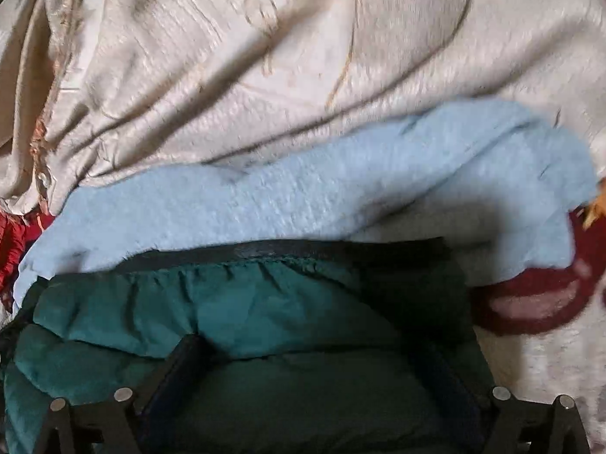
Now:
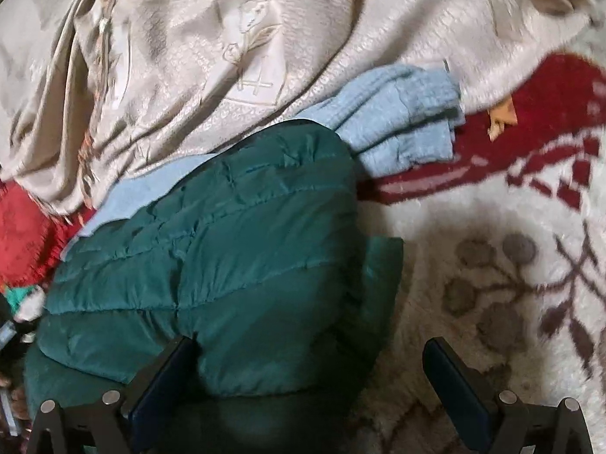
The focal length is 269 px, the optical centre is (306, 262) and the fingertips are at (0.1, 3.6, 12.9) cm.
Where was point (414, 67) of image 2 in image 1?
[532, 111]
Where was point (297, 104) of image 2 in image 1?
[359, 116]
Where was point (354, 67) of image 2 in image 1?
[460, 84]
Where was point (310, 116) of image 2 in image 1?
[392, 148]
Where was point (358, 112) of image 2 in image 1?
[472, 169]
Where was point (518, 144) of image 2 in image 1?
out of view
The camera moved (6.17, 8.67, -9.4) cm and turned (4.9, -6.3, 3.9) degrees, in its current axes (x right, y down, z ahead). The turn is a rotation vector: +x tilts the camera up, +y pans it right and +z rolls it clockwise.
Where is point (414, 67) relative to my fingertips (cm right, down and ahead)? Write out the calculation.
Same point in image 1: (532, 111)
Lens distortion: too large to triangulate
Estimated depth ≈ 19.5 cm
Right of the camera ≈ 10.5 cm
Down from the camera ≈ -19.1 cm
From the fingertips = (right, down, depth) - fingertips = (10.5, -19.1, 19.5) - (0.1, 3.6, 12.9) = (10.4, -22.7, 6.6) cm
Between the fingers? no
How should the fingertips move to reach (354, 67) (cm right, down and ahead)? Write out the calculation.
Same point in image 1: (460, 84)
Lens distortion: too large to triangulate
Estimated depth ≈ 22.6 cm
Right of the camera ≈ 5.1 cm
Down from the camera ≈ -20.7 cm
From the fingertips = (right, down, depth) - fingertips = (5.1, -20.7, 22.6) - (0.1, 3.6, 12.9) = (5.0, -24.3, 9.7) cm
Between the fingers? no
